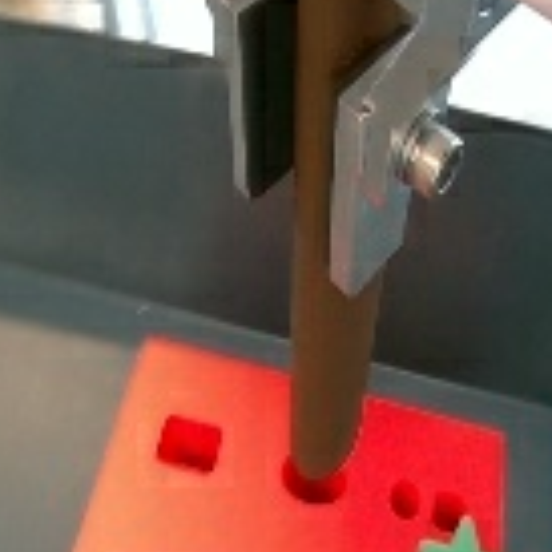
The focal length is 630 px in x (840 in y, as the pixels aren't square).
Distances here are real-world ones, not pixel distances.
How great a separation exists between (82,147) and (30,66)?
4.9cm

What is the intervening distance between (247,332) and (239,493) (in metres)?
0.130

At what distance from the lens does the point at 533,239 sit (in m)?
0.388

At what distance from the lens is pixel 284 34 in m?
0.144

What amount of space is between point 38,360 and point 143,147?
0.470 feet

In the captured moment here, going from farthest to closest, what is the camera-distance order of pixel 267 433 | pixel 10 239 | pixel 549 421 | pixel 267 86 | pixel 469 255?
pixel 10 239, pixel 549 421, pixel 469 255, pixel 267 433, pixel 267 86

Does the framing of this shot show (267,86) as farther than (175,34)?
No

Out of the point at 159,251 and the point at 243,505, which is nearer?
the point at 243,505

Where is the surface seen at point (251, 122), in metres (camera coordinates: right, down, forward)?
(-0.006, -0.027, 0.150)

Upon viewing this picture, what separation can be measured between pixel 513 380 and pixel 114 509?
276mm

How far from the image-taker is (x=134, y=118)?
0.414 m

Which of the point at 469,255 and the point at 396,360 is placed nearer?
the point at 469,255

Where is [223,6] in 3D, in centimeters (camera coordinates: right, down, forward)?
(-1.1, -4.3, 13.6)

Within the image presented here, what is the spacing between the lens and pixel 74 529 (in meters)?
0.395

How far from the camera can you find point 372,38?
0.417 feet

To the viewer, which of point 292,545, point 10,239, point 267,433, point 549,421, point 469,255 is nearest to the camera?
point 292,545

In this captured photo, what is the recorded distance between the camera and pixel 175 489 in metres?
0.357

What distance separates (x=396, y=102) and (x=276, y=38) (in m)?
0.038

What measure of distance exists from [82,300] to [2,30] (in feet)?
0.508

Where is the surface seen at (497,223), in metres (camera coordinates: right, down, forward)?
(0.138, -0.024, 0.390)

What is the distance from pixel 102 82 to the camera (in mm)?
407

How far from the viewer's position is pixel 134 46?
0.393m

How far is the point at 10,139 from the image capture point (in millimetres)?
442
